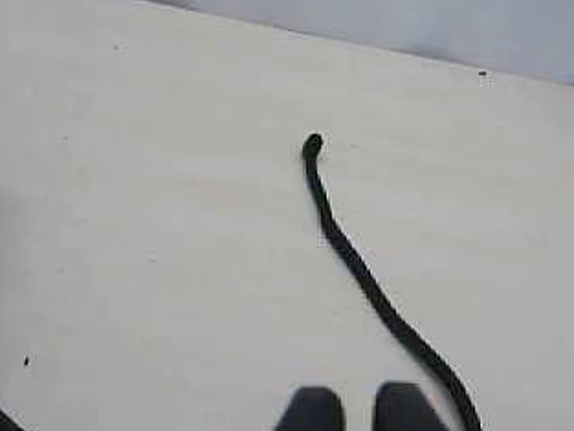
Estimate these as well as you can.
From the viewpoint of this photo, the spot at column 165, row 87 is 58 cm away.
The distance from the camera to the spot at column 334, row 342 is 41 cm.
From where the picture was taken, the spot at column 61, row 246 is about 43 cm away.
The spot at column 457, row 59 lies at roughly 73 cm from the camera.
